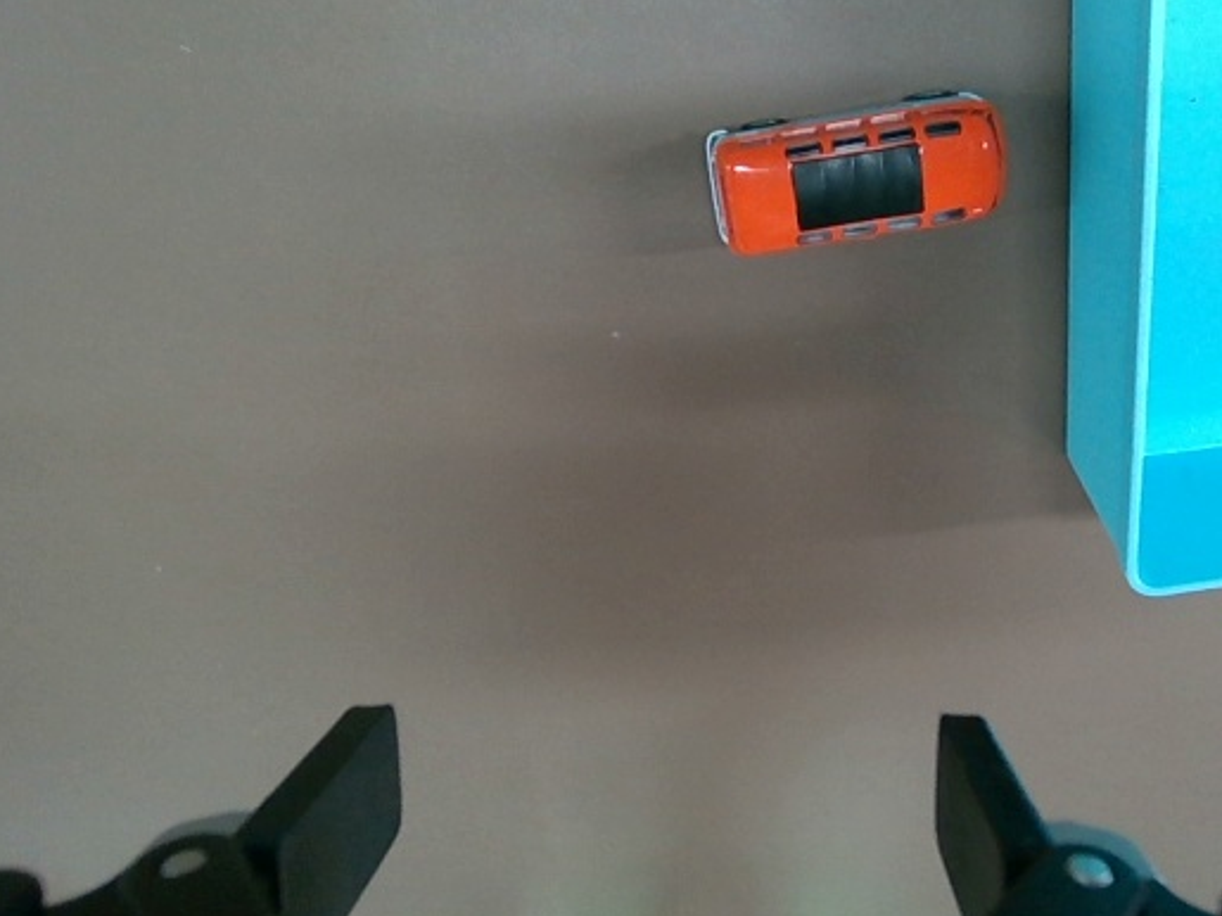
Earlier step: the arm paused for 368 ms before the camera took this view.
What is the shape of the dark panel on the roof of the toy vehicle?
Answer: The dark roof panel is rectangular.
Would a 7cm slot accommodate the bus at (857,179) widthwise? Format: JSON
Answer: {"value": true}
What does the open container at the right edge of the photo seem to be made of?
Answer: Smooth, rigid plastic
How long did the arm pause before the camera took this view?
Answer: 368 ms
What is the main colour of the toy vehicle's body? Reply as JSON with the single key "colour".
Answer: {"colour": "orange"}
